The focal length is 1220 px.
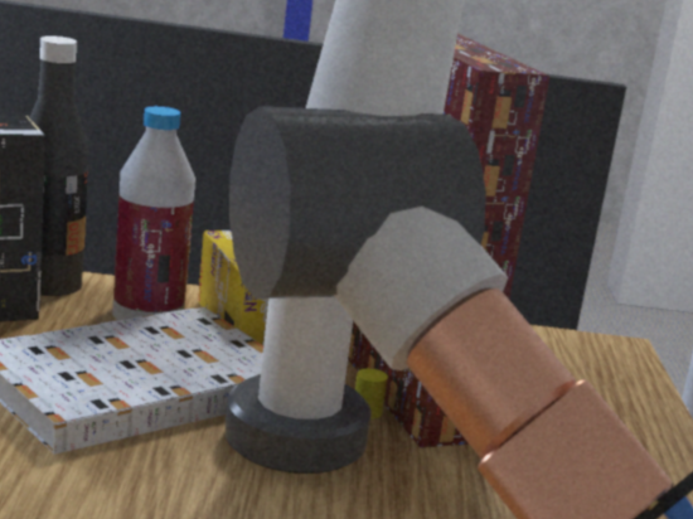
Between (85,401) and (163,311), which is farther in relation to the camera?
(163,311)

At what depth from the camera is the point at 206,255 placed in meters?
1.146

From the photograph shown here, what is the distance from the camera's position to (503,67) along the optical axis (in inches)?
34.31

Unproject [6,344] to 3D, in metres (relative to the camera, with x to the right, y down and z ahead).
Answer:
(-0.268, 0.067, 0.975)

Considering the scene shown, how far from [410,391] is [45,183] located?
39.0cm

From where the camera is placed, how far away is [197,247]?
1.580 m

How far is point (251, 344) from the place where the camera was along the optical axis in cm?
103.2

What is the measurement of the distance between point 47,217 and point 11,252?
70mm

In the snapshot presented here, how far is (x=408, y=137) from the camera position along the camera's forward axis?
0.523 metres

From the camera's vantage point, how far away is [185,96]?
151.6 centimetres

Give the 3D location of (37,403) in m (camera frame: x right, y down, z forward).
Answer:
(-0.222, 0.104, 0.887)

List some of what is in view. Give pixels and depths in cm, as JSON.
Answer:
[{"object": "cylinder", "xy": [372, 389], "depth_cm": 97.2}, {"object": "book", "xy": [117, 376], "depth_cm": 94.5}, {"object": "bottle", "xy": [61, 169], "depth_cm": 110.5}]

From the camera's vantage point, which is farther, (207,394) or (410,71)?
(207,394)

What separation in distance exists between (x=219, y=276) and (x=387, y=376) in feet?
0.655

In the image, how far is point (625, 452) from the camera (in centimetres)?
47.8

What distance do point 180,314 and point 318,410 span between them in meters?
0.232

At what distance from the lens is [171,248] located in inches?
42.63

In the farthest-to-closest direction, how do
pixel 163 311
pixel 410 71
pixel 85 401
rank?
pixel 163 311 > pixel 85 401 > pixel 410 71
